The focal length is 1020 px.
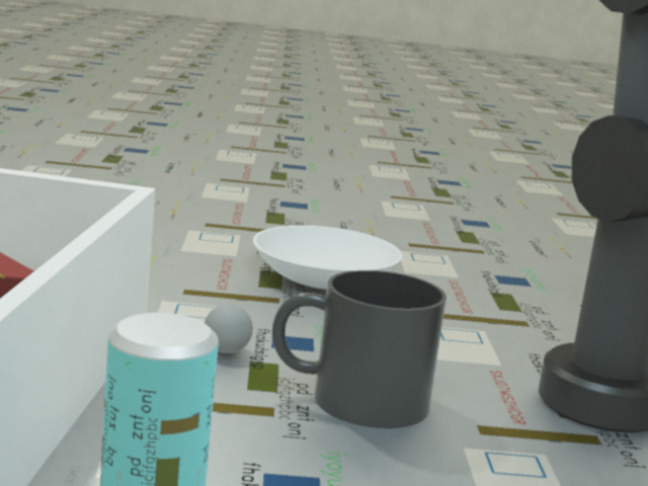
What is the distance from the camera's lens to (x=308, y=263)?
1.06 m

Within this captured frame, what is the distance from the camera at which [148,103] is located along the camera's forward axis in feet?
6.41

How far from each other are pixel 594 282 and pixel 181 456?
15.35 inches

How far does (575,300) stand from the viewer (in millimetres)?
1057

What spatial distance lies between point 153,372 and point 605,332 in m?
0.41

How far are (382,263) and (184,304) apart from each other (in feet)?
0.75

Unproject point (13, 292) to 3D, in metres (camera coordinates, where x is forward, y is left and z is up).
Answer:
(0.562, 0.171, -0.027)

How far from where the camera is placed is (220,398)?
739 mm

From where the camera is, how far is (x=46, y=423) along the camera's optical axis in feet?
2.03

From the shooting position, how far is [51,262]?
61.7cm

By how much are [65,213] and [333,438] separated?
0.29 meters

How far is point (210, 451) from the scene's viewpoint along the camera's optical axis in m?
0.66

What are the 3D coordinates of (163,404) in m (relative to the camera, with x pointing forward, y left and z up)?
(0.479, 0.075, -0.076)

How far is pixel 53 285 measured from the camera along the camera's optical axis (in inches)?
23.53

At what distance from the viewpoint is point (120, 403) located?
1.586 feet

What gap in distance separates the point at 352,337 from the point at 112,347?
0.26 metres

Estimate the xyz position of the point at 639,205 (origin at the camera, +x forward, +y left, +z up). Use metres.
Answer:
(0.706, -0.220, 0.026)
